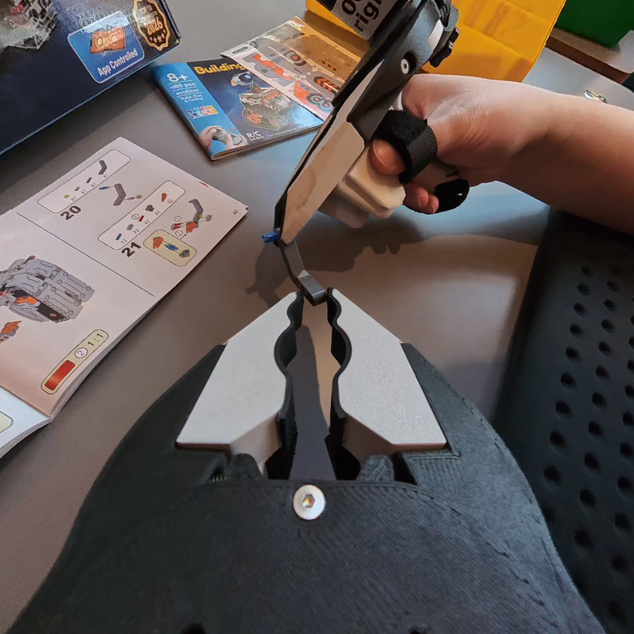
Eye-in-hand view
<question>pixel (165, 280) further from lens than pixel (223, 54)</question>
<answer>no</answer>
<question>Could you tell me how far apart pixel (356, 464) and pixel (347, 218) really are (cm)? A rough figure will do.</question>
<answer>16 cm</answer>
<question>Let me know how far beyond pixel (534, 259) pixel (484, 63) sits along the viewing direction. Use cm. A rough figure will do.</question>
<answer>5 cm</answer>
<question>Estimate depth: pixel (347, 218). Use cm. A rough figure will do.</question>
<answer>19 cm</answer>
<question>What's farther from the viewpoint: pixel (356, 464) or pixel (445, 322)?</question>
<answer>pixel (445, 322)</answer>
